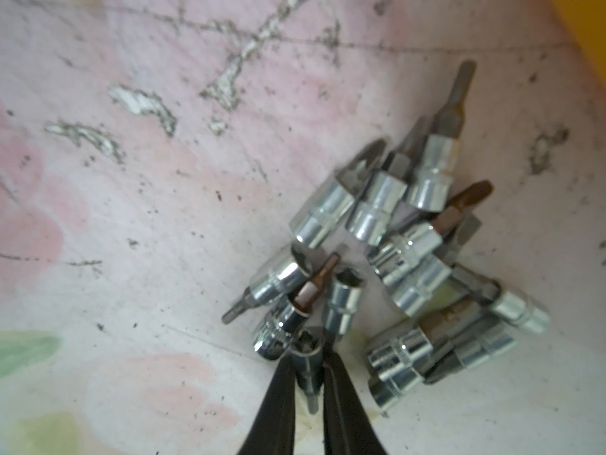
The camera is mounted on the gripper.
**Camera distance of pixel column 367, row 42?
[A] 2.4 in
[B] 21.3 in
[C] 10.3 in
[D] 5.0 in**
[A] 2.4 in

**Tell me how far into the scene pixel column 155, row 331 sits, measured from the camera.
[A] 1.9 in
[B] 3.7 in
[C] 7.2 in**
[B] 3.7 in

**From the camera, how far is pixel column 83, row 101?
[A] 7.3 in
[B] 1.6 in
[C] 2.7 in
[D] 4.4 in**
[C] 2.7 in

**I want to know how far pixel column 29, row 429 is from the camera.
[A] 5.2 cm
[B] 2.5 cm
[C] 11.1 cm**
[C] 11.1 cm

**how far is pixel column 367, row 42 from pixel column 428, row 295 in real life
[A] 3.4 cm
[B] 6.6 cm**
[B] 6.6 cm

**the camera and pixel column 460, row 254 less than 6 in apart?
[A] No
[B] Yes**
[B] Yes

